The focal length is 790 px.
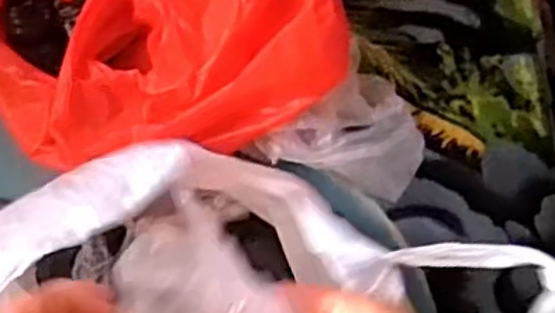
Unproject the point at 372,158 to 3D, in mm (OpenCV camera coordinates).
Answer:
(63, 1, 564)

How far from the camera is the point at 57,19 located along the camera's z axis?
2.018ft

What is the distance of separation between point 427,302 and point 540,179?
144 mm

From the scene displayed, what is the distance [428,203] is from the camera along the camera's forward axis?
0.614 meters

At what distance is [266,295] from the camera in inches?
15.39

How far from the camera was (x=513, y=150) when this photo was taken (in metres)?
0.651

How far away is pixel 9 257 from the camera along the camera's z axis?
1.209ft

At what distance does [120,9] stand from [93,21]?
0.027 metres

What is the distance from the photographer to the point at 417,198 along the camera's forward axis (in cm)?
61.5

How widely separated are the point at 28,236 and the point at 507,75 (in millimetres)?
438

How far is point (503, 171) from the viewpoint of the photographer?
0.642 meters

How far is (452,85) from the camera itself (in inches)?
25.69

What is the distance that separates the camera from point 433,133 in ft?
2.104

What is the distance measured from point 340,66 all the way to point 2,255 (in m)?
0.284

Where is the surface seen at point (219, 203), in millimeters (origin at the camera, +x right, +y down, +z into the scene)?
(-41, 33, 554)

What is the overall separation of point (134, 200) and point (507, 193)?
357 mm

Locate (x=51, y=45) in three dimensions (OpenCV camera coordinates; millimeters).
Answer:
(-180, -89, 613)

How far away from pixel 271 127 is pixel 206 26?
3.63 inches
